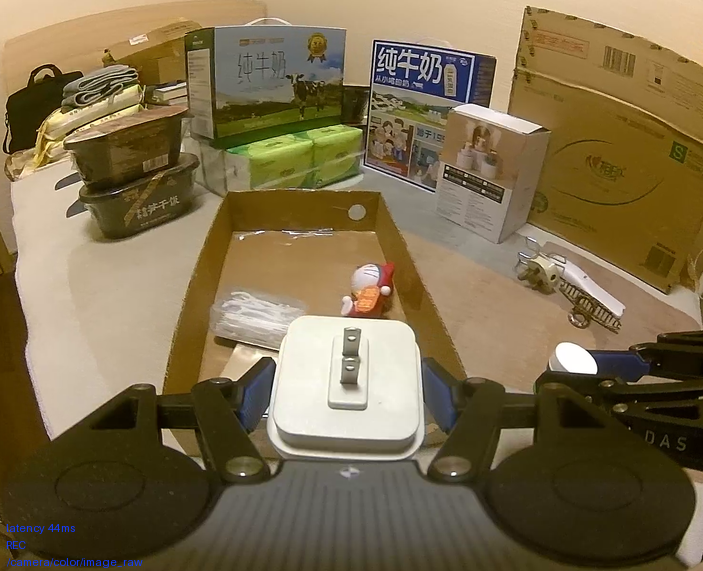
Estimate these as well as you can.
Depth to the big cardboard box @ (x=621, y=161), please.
16.7 inches.
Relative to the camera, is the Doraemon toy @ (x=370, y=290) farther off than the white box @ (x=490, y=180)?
No.
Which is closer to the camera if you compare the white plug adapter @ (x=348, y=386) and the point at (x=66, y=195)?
The white plug adapter @ (x=348, y=386).
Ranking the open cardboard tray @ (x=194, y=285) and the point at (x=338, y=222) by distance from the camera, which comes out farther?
The point at (x=338, y=222).
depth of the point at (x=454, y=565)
1.5 inches.
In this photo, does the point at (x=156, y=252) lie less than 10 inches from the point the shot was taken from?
No.
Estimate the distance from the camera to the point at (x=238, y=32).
16.1 inches.
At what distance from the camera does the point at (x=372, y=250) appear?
18.6 inches.
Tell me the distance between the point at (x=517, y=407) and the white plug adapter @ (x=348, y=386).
2.3 inches.
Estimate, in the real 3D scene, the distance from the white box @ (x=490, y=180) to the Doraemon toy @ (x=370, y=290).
11.1 inches.
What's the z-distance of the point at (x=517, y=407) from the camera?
3.3 inches.
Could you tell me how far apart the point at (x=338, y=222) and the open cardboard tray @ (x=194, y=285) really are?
9.8 inches.
